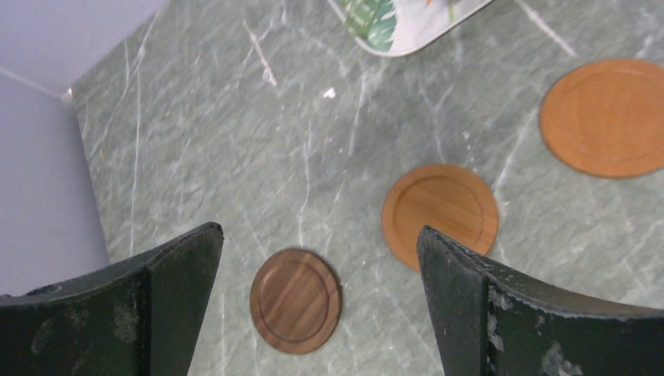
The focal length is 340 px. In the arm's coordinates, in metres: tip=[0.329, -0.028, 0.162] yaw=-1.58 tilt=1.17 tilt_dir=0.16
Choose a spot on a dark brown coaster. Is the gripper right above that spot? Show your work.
Dark brown coaster: at (296, 291)
Where the gripper would land: (387, 252)
Gap right in the image ≈ -0.081 m
Gap up in the image ≈ -0.035 m
Image right, in the arm's axes = (cos(yaw), sin(yaw)) = (cos(-1.58), sin(-1.58)) = (-0.009, -1.000)
Image up, in the arm's axes = (-sin(yaw), cos(yaw)) = (1.000, -0.009)
Move = gap right × image right + gap up × image up = -0.081 × (-0.009, -1.000) + (-0.035) × (1.000, -0.009) = (-0.034, 0.081) m
Goal = tip + move = (0.329, -0.028) + (-0.034, 0.081) = (0.295, 0.053) m
Length of the move = √((-0.034)² + 0.081²) = 0.088 m
Lined up (within 0.02 m)? 0.088 ≥ 0.02, so no
